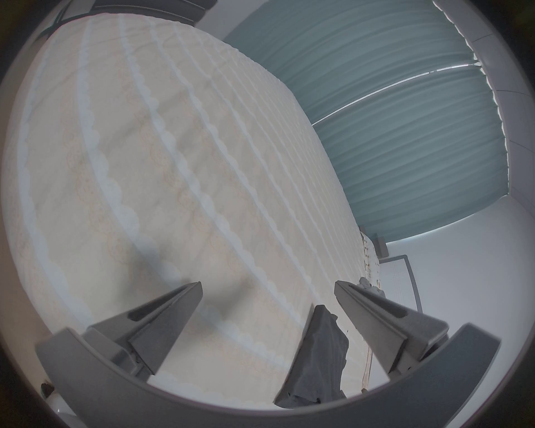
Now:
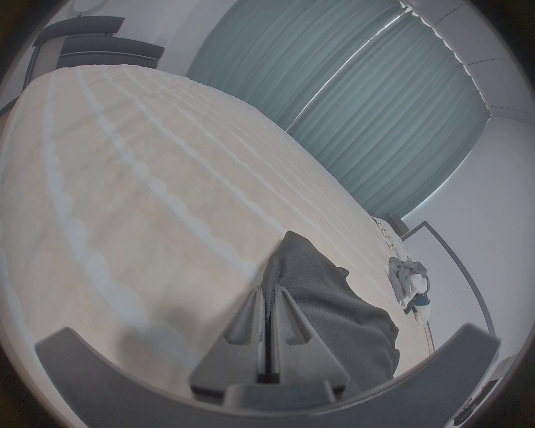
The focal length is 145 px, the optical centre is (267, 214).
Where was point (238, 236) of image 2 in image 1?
[269, 265]
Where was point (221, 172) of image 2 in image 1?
[263, 204]
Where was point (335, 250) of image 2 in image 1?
[321, 271]
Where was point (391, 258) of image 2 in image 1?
[362, 278]
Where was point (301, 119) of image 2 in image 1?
[332, 118]
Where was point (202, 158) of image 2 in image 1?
[251, 187]
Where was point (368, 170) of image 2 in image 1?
[374, 190]
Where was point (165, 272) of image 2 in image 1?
[233, 294]
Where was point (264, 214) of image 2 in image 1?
[285, 244]
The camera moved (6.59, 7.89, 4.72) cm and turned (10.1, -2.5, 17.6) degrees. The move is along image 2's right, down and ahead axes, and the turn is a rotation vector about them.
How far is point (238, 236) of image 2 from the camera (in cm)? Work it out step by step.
Match in image 1: (269, 265)
Lens distortion: small
Corrected for the turn = (269, 265) rotated by (-10.1, 2.5, -17.6) degrees = (296, 291)
Disparity in x = 296 − 238 = 58 px
Pixels from centre = 296 − 267 = 29 px
Depth = (focal length × move right − pixels from centre × move ahead) ÷ disparity = (145 × 6.59 − 29 × 4.72) ÷ 58 = (955.55 − 136.88) ÷ 58 = 818.67 ÷ 58 = 14.1 cm
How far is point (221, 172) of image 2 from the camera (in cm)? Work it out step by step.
Match in image 1: (263, 204)
Lens distortion: small
Corrected for the turn = (263, 204) rotated by (-10.1, 2.5, -17.6) degrees = (270, 230)
Disparity in y = 230 − 172 = 58 px
Pixels from centre = 230 − 214 = 16 px
Depth = (focal length × move down − pixels from centre × move ahead) ÷ disparity = (145 × 7.89 − 16 × 4.72) ÷ 58 = (1144.05 − 75.52) ÷ 58 = 1068.53 ÷ 58 = 18.4 cm
